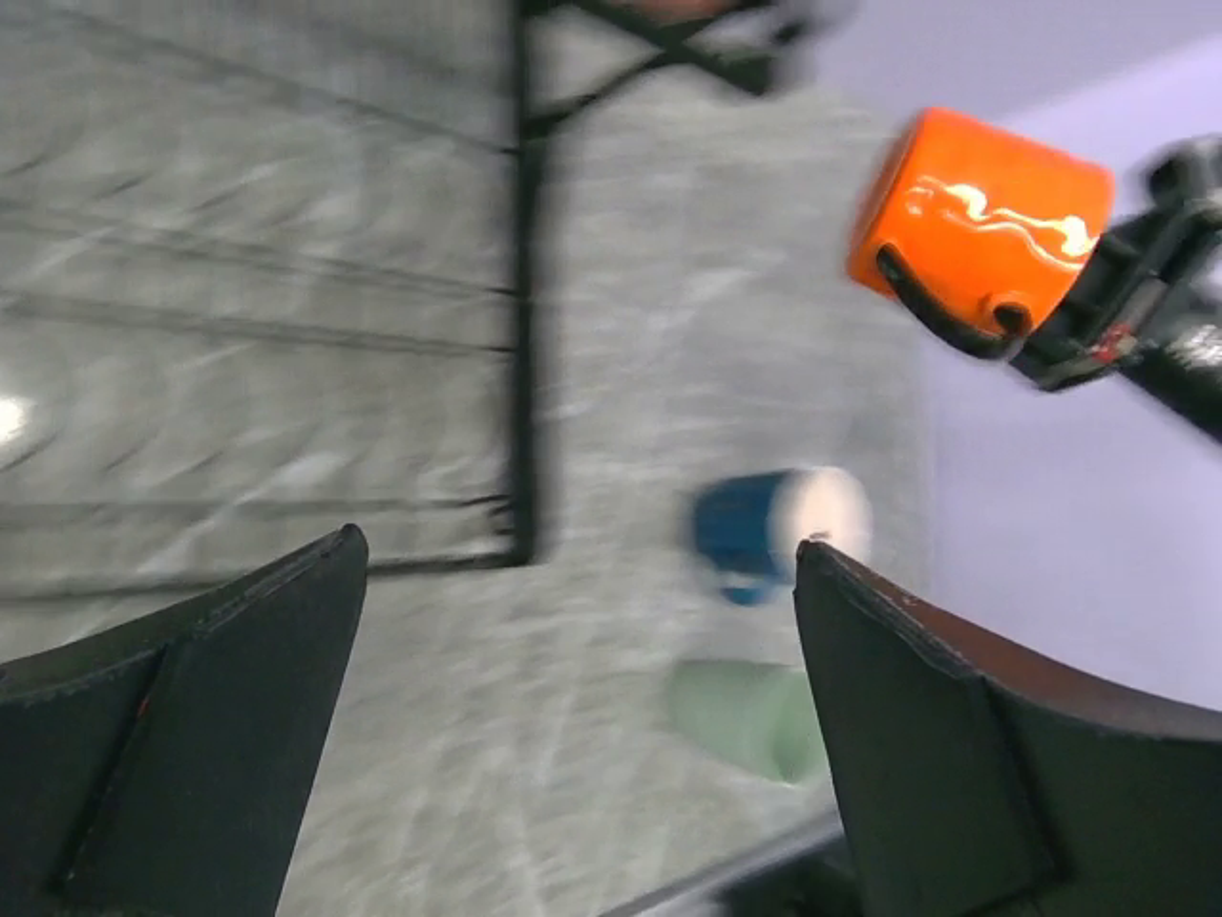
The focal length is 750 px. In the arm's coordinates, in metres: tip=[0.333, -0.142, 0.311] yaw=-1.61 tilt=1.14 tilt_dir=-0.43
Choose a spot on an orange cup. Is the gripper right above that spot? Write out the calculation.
Orange cup: at (995, 214)
Where the gripper would land: (225, 548)
Error right in the picture ≈ 0.216 m
Error up in the picture ≈ 0.140 m
Picture right, in the arm's axes = (cos(yaw), sin(yaw)) = (cos(-1.61), sin(-1.61)) = (-0.039, -0.999)
Picture up, in the arm's axes = (-sin(yaw), cos(yaw)) = (0.999, -0.039)
Move = error right * picture right + error up * picture up = 0.216 * (-0.039, -0.999) + 0.140 * (0.999, -0.039) = (0.131, -0.221) m
New position = tip + move = (0.333, -0.142) + (0.131, -0.221) = (0.464, -0.363) m
Length of the move = sqrt(0.131^2 + (-0.221)^2) = 0.257 m
Lined up (within 0.02 m)? 0.257 >= 0.02, so no
